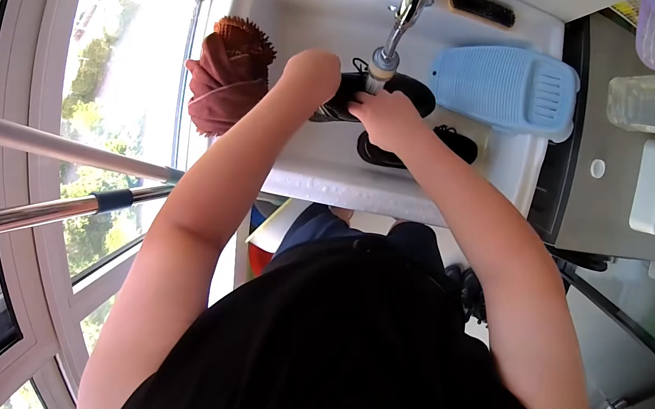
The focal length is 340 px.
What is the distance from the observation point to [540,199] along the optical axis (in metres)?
0.69

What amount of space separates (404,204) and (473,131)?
0.981ft

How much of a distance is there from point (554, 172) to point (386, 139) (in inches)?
18.07

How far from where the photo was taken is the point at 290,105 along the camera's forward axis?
0.40 metres

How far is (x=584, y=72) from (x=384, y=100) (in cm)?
47.1

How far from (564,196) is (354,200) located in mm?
462

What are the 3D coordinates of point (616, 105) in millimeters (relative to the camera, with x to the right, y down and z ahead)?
(592, -192, 466)

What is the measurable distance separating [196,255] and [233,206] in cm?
7.5

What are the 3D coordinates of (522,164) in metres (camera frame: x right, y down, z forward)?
(0.408, -0.080, 0.609)

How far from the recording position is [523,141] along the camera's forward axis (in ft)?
2.02

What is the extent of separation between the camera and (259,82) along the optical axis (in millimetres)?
629

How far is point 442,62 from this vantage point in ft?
2.26

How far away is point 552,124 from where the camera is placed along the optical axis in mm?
553

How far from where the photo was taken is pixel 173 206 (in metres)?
0.36

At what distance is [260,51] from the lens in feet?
1.95

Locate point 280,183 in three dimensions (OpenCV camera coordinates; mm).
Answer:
(-90, -40, 645)

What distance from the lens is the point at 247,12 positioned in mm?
560
